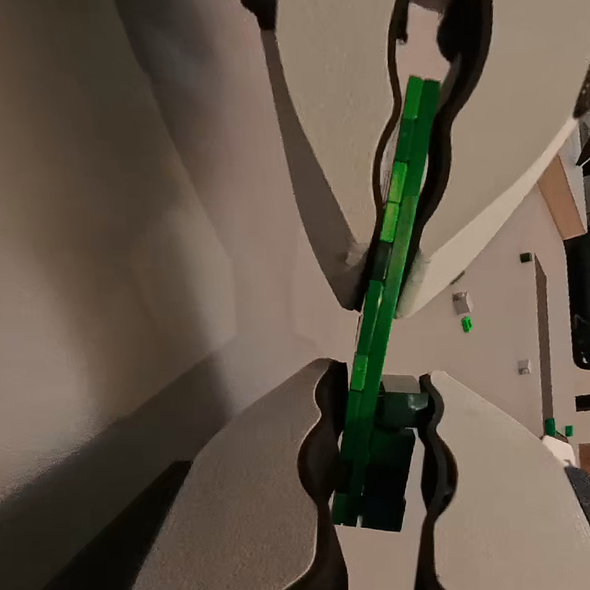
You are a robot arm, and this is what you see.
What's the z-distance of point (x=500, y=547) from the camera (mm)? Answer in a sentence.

The z-distance from the camera to point (x=500, y=547) is 66mm.

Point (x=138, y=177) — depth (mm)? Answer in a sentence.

Seen from the camera, point (x=138, y=177) lies at a depth of 142mm.

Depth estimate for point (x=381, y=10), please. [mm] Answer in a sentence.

The distance from the camera to point (x=381, y=10) is 107mm.

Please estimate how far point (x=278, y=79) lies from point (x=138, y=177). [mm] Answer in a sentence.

distance from point (x=278, y=79) to point (x=138, y=177) is roughly 48mm

